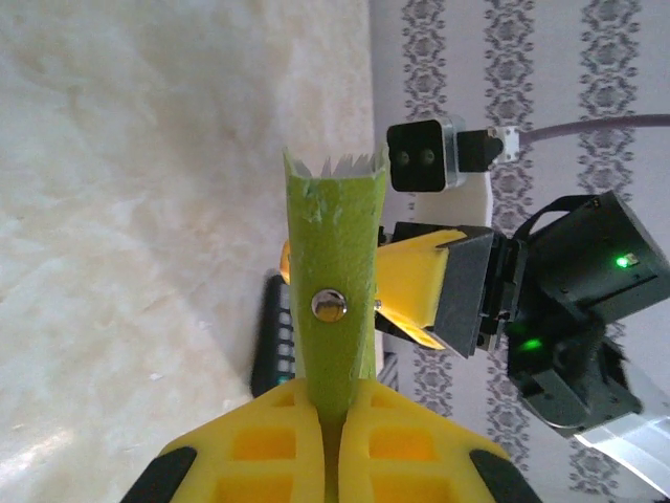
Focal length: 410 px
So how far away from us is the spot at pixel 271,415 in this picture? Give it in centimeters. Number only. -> 7.4
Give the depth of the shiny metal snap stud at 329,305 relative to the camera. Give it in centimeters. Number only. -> 6.9
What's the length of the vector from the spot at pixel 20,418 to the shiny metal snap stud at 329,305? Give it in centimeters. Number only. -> 20.0
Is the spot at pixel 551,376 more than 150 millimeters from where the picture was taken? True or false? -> true
